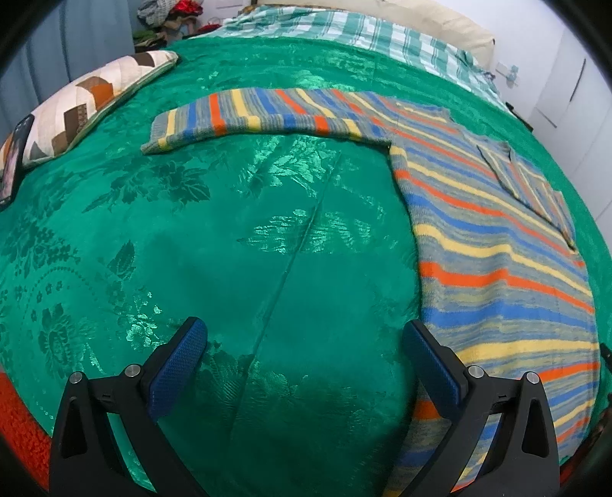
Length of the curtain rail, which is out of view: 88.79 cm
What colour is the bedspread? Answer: The bedspread is green.
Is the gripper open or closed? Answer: The gripper is open.
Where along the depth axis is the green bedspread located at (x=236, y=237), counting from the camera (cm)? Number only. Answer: 12.6
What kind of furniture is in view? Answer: The photo shows a bed with a shiny, floral-patterned cover.
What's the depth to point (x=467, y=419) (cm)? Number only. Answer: 4.0
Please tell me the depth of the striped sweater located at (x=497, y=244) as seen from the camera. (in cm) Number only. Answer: 14.6
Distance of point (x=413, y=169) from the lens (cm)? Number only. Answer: 17.8
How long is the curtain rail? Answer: The curtain rail is 88.79 cm long.
